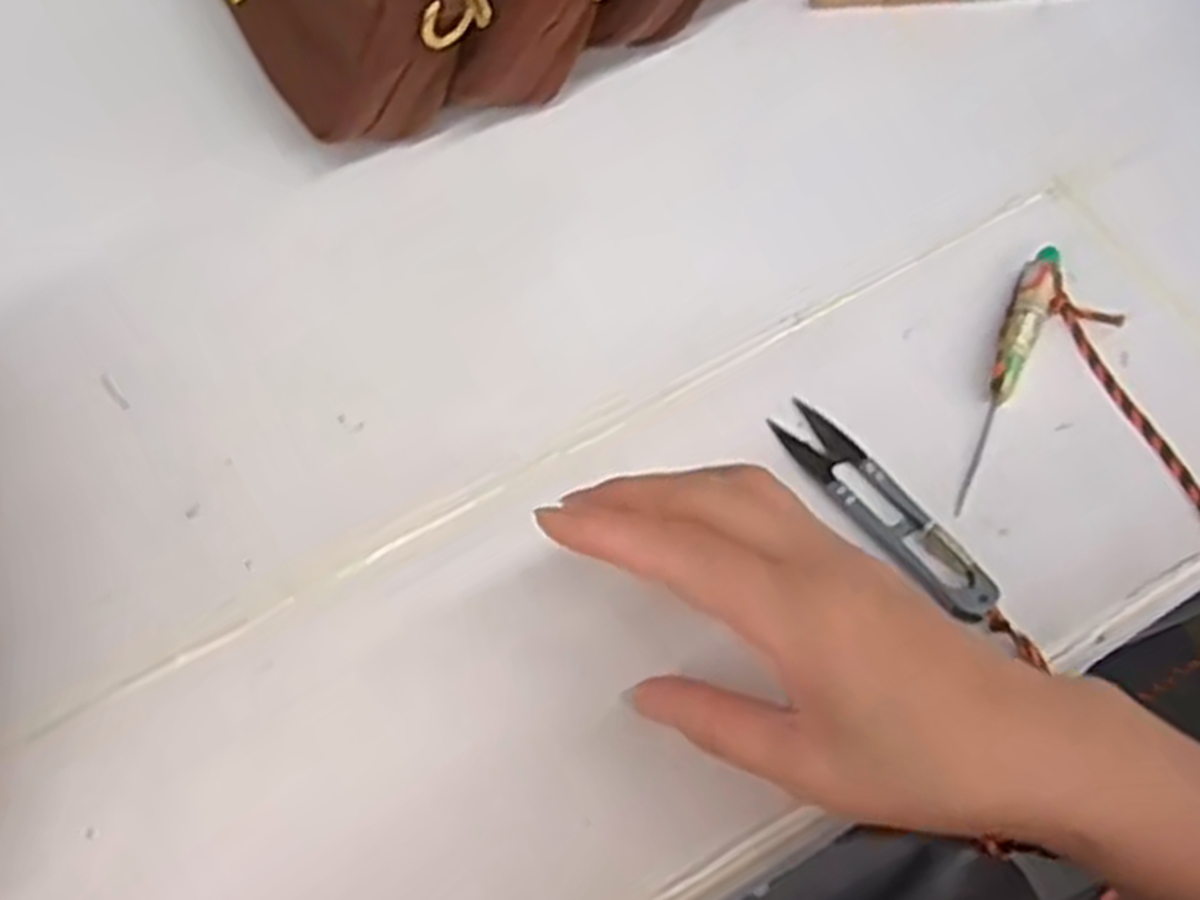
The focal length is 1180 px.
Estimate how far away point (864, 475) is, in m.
0.413
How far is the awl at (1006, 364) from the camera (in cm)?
44.0
